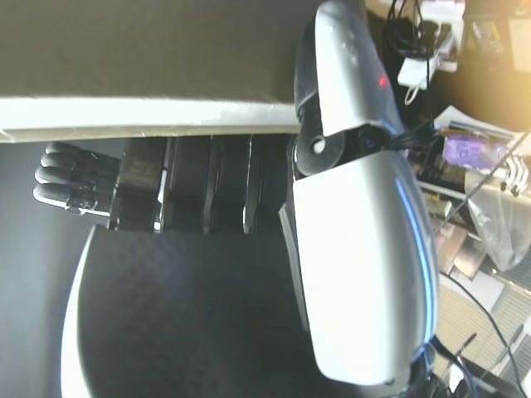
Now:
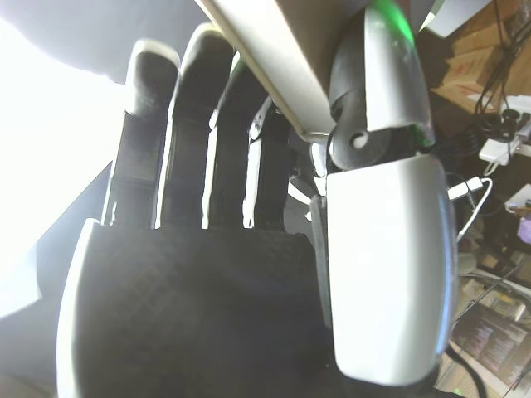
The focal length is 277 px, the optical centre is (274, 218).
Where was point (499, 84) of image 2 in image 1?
out of view
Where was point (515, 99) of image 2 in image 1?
[431, 5]
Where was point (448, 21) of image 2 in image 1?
out of view
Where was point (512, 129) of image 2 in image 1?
[431, 44]
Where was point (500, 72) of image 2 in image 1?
out of view
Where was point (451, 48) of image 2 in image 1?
out of view
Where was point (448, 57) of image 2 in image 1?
out of view
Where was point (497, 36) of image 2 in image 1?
out of view
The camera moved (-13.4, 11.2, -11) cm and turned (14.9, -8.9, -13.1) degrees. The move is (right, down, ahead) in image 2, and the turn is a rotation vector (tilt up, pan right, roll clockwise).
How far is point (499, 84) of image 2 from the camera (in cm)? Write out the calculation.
Match in image 1: out of view, so can't triangulate
Depth ~ 78.4 cm
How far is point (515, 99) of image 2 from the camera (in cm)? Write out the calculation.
Match in image 1: (431, 5)
Lens distortion: too large to triangulate
Depth ~ 71.2 cm
